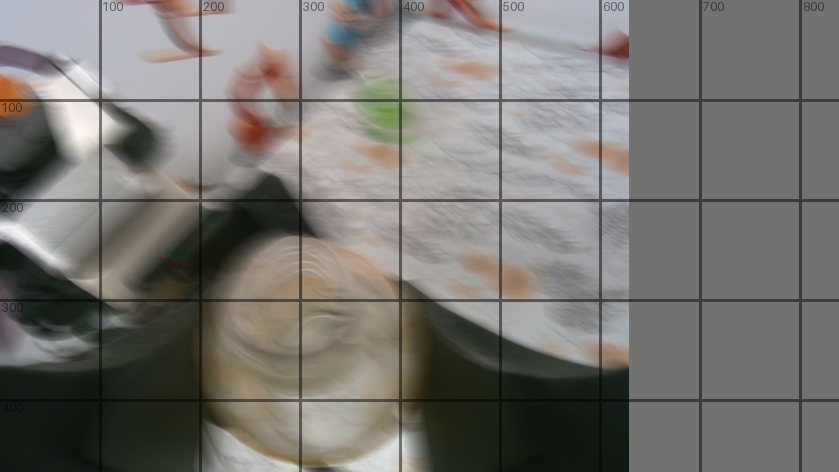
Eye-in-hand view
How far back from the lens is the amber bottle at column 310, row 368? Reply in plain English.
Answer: About 99 millimeters.
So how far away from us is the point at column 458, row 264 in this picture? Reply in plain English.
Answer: Maybe 462 millimeters.
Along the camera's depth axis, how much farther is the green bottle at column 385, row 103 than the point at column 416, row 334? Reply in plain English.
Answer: My estimate is 401 millimeters.
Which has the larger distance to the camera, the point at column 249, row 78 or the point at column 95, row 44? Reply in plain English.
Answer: I think the point at column 249, row 78.
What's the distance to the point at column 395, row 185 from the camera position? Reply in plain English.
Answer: 561 millimeters, roughly.
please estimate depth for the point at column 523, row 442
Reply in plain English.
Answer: Its depth is about 60 millimeters.
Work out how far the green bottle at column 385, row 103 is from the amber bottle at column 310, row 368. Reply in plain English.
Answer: They're about 474 millimeters apart.
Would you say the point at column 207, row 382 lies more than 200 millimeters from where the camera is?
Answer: no
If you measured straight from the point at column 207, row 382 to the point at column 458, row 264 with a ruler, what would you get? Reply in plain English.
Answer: Best guess: 404 millimeters.
